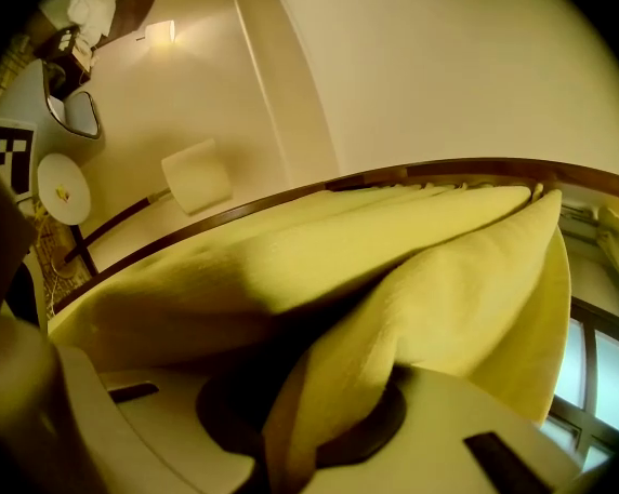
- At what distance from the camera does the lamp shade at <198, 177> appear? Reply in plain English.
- The image puts the lamp shade at <198, 177> at a depth of 34.6 in.
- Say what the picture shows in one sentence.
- A tilted wide-angle view of a warmly lit room shows a yellow curtain by a window, with a gripper at the bottom and lamps and furniture on the left.
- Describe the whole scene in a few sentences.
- A yellow curtain hangs from a dark wooden rail across the middle of a warmly lit room, with part of it hanging between the pale gripper parts at the bottom. On the left are pale lamp shades, a white chair-like object and a round white surface with something small and colourful on it. Dark-framed window panes show at the lower right, and the view is tilted and distorted by a wide-angle lens.
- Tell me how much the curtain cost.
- Can't tell from the photo.
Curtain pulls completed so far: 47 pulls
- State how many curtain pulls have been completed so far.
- 47 pulls
